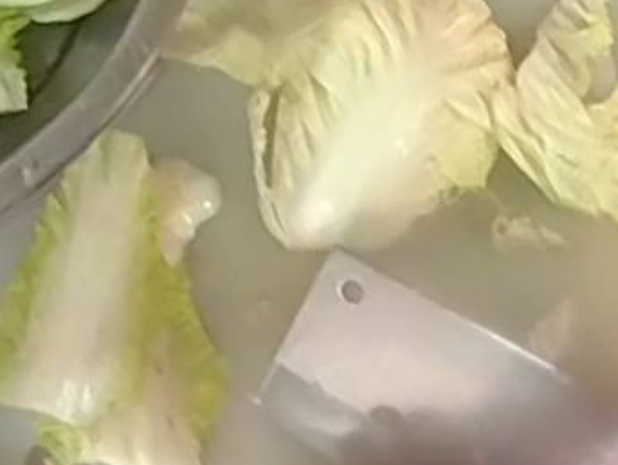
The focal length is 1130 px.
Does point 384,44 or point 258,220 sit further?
point 258,220

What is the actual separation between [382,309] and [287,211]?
7.0cm

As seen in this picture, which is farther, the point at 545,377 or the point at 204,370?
the point at 204,370

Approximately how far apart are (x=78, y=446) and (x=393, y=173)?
0.194m

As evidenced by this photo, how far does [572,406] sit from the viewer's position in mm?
495

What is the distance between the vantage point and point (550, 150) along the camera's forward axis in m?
0.530

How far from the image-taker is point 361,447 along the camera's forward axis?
0.531 meters

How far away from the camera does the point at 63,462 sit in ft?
1.798

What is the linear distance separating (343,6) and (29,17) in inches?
6.60

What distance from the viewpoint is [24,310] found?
548 millimetres

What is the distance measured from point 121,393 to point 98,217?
8.3 cm

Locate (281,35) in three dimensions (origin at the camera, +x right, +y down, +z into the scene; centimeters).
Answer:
(-1.3, -9.4, 53.4)

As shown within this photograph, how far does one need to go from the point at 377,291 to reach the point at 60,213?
0.158 metres

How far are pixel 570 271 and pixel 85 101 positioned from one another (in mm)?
243

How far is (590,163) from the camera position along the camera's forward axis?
52.8cm

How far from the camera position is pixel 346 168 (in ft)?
1.707

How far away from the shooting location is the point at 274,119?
536mm

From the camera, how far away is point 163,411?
0.535 m

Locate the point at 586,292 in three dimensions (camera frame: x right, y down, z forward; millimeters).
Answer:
(136, 30, 545)

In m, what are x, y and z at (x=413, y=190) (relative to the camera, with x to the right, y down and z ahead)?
(0.049, -0.020, 0.525)
